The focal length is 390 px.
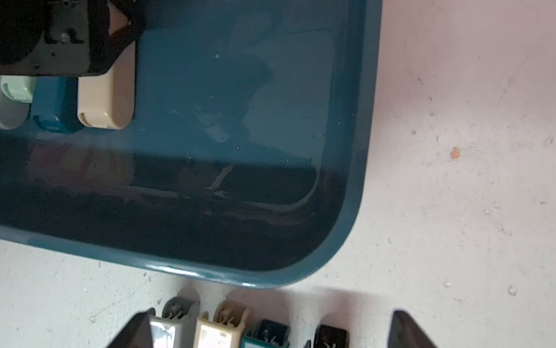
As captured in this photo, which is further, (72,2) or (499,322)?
(499,322)

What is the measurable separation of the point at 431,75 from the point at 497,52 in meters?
0.04

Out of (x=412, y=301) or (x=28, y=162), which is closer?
(x=412, y=301)

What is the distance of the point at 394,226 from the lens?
24.6cm

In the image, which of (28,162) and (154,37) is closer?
(154,37)

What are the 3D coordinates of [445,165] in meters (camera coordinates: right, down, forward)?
(0.102, -0.006, 0.238)

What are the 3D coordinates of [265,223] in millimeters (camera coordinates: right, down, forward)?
(-9, 28, 262)

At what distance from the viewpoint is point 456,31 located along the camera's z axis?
235 millimetres

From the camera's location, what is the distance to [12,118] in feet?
0.97

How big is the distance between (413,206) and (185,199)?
15.2 centimetres

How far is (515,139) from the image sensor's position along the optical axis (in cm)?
22.9

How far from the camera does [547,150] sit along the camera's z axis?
226mm

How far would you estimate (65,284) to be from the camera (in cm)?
30.1

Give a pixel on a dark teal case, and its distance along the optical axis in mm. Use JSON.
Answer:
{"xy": [46, 117], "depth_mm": 271}

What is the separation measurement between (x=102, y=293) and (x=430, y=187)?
237 millimetres

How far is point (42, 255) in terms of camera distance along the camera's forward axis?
307mm

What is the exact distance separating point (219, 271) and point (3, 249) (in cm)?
22.2

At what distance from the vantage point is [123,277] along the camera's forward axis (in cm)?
29.0
